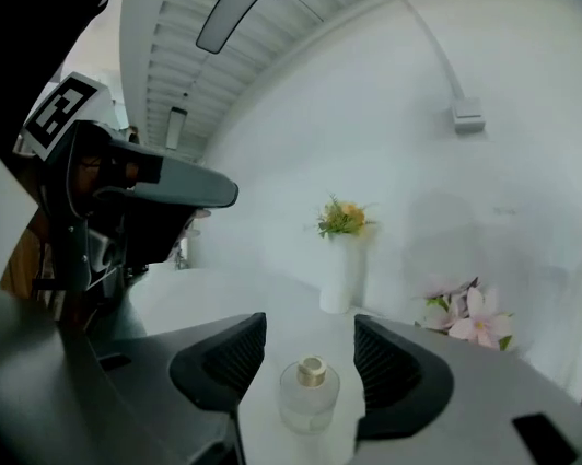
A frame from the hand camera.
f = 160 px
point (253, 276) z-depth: 94.1 centimetres
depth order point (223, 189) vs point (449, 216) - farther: point (449, 216)
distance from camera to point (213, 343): 6.8 centimetres
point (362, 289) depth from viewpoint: 50.1 centimetres
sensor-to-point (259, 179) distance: 98.7 centimetres
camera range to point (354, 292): 52.2 centimetres
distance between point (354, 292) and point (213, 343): 54.3 centimetres
